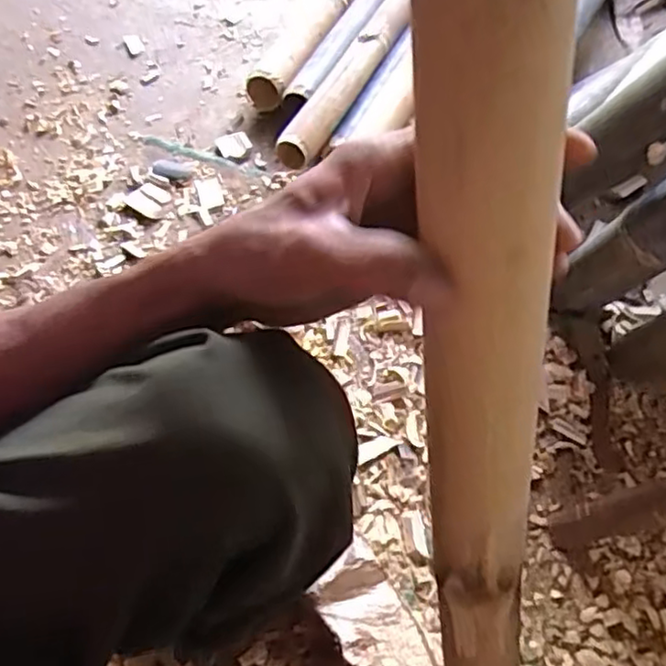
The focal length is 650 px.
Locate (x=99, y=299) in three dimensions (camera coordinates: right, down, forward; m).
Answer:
(-0.123, -0.018, 0.327)

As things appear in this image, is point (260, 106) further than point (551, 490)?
Yes

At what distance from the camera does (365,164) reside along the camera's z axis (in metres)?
0.285

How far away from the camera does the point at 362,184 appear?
28.6cm

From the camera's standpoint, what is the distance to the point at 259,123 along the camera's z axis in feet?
3.206

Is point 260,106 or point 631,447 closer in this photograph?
point 631,447

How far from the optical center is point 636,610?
2.229 ft

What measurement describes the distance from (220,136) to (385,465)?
21.75 inches

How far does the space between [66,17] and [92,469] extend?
1.104 meters

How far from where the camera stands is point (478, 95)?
22.5cm

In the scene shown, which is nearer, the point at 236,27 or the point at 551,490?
the point at 551,490

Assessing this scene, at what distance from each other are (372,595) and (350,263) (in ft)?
1.497

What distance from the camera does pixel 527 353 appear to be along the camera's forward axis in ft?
0.962

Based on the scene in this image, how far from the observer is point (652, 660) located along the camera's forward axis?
0.659 m

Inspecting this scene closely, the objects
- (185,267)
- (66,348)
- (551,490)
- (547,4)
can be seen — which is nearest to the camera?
(547,4)

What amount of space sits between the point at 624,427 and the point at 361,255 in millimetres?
608

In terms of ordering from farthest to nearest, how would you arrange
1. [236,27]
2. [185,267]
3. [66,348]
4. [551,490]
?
[236,27], [551,490], [66,348], [185,267]

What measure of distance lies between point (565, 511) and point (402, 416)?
186mm

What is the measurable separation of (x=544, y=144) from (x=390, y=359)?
56.4 centimetres

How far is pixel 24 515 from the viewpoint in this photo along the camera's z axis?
285 millimetres

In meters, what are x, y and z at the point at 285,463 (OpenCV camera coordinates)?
(-0.020, 0.051, 0.262)

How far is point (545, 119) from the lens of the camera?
22.8 centimetres

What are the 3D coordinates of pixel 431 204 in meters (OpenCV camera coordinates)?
(0.038, -0.052, 0.261)
